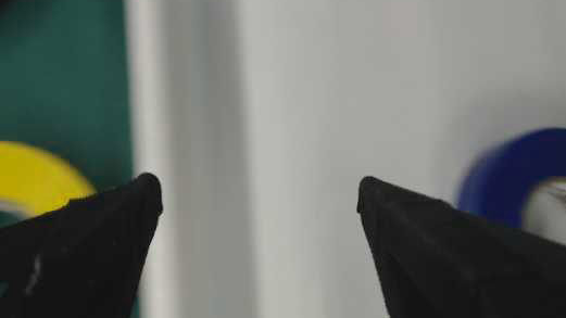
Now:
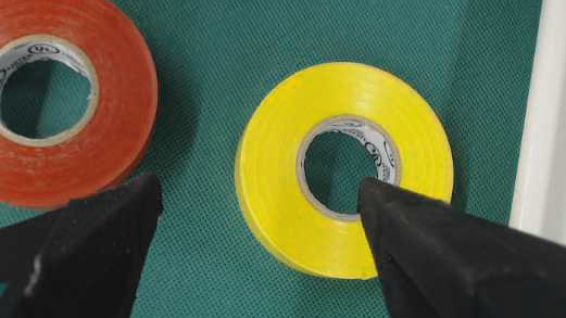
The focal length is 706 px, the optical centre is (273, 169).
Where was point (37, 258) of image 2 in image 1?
on the gripper
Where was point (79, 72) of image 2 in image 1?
out of view
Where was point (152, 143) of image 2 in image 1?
out of view
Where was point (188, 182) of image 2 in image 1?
out of view
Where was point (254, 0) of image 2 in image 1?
out of view
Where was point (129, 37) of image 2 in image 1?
out of view
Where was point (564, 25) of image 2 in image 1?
[157, 56]
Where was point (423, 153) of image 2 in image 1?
hidden
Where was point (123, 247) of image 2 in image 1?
on the gripper
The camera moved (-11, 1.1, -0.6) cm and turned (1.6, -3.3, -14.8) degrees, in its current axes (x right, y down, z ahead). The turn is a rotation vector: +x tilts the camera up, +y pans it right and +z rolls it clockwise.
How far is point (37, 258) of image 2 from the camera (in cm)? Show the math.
Match in image 1: it moves with the camera, so can't triangulate
Depth by eye: about 9.7 cm
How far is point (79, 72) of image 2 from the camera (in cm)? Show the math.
Match in image 1: out of view, so can't triangulate
Depth by eye: about 24.5 cm
